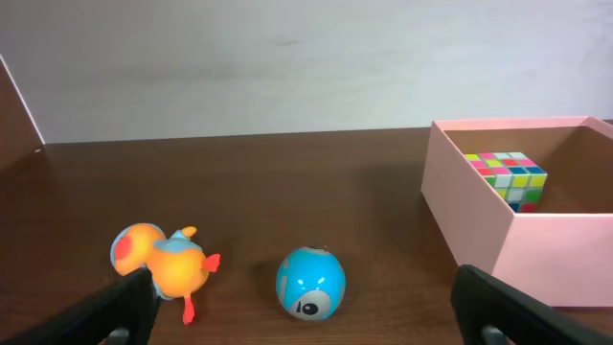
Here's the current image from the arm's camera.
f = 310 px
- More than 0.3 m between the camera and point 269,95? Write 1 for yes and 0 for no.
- 1
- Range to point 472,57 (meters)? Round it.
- It's 0.55 m away.
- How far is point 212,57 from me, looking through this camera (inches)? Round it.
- Around 22 in.
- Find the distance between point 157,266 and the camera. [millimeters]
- The camera is 271 mm from point 157,266.
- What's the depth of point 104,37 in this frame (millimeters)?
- 533 mm.
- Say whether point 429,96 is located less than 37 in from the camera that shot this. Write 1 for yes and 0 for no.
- 1
